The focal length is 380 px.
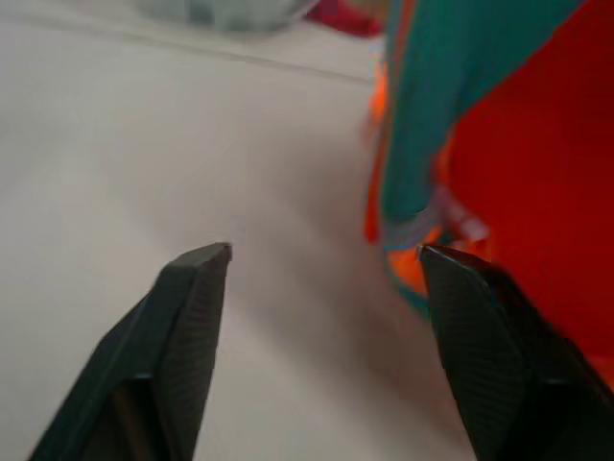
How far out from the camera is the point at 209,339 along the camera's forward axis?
0.263 feet

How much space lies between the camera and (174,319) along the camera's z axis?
0.063m

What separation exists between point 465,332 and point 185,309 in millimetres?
54

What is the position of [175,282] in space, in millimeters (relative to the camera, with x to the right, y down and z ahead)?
(-24, 10, 70)

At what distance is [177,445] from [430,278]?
67 mm

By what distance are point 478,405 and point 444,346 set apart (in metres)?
0.017

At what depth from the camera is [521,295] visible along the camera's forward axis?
68 mm

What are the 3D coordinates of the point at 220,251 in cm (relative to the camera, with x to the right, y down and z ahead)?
(-2.0, 0.5, 9.2)

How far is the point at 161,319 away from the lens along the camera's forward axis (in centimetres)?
6.3

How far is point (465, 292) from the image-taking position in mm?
75

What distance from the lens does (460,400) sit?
0.077 metres

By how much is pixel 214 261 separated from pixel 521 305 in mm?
62

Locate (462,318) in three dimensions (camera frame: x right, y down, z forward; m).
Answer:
(0.033, 0.018, 0.076)

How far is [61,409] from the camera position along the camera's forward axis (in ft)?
0.188

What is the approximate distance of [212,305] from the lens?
0.083 metres

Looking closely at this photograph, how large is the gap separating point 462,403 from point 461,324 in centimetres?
1.6

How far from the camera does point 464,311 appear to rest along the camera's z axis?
75mm
